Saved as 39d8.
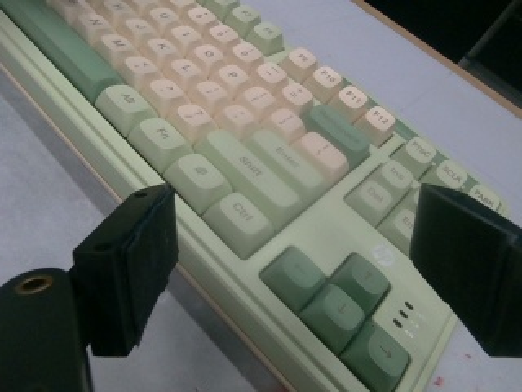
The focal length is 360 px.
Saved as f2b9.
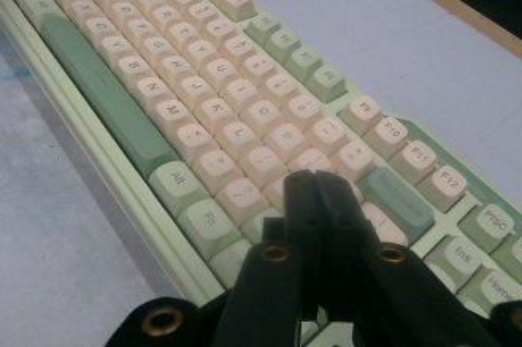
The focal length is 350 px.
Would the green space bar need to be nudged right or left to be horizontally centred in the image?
right
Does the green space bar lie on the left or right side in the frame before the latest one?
left
